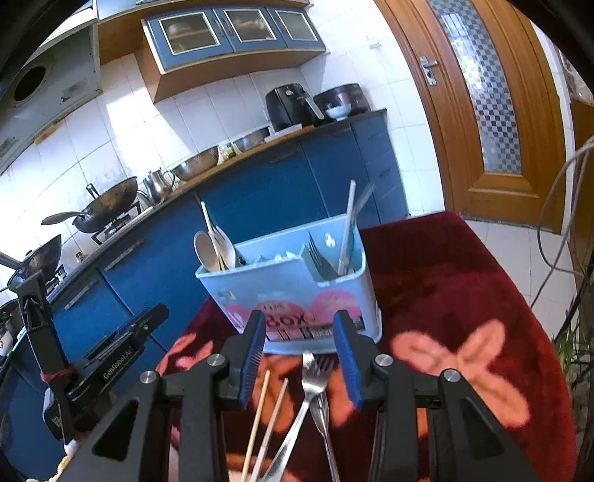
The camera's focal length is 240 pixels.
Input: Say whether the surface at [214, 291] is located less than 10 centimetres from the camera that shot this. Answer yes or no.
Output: No.
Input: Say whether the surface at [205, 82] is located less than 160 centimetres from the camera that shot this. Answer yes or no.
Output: Yes.
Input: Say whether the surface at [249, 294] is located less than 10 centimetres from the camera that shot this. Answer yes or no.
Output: No.
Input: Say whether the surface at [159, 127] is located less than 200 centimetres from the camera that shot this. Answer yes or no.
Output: Yes.
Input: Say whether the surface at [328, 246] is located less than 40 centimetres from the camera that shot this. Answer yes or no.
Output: Yes.
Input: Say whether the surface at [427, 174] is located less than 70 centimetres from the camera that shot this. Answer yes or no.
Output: No.
